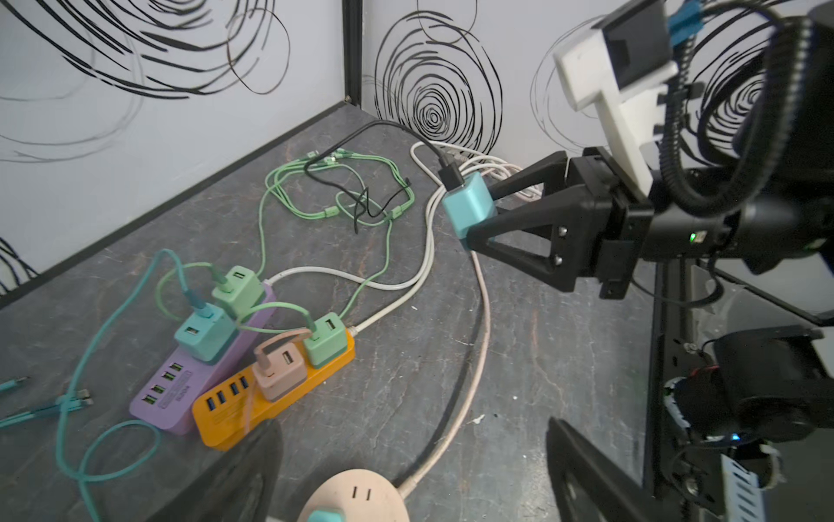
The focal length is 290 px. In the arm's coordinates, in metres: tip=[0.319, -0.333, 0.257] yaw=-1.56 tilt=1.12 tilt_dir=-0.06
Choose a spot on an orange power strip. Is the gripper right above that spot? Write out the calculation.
Orange power strip: pixel (221, 423)
Going straight down, the gripper lands at: (375, 480)
Gap right in the picture ≈ -0.148 m
Gap up in the picture ≈ 0.042 m
Picture right, in the arm's axes = (cos(yaw), sin(yaw)) = (cos(-1.56), sin(-1.56)) = (0.011, -1.000)
Picture up, in the arm's axes = (-sin(yaw), cos(yaw)) = (1.000, 0.011)
Move = gap right * picture right + gap up * picture up = -0.148 * (0.011, -1.000) + 0.042 * (1.000, 0.011) = (0.040, 0.148) m
Target = tip + move = (0.319, -0.333) + (0.040, 0.148) = (0.359, -0.185) m
Distance to move = sqrt(0.040^2 + 0.148^2) = 0.153 m
Lined up (within 0.02 m)? 0.153 >= 0.02, so no
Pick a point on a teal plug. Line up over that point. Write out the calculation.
Teal plug: pixel (204, 334)
Going straight down, the gripper lands at: (375, 480)
Gap right in the picture ≈ -0.168 m
Gap up in the picture ≈ 0.102 m
Picture right, in the arm's axes = (cos(yaw), sin(yaw)) = (cos(-1.56), sin(-1.56)) = (0.011, -1.000)
Picture up, in the arm's axes = (-sin(yaw), cos(yaw)) = (1.000, 0.011)
Move = gap right * picture right + gap up * picture up = -0.168 * (0.011, -1.000) + 0.102 * (1.000, 0.011) = (0.100, 0.169) m
Target = tip + move = (0.319, -0.333) + (0.100, 0.169) = (0.419, -0.164) m
Distance to move = sqrt(0.100^2 + 0.169^2) = 0.196 m
Lined up already (within 0.02 m)? 0.196 >= 0.02, so no
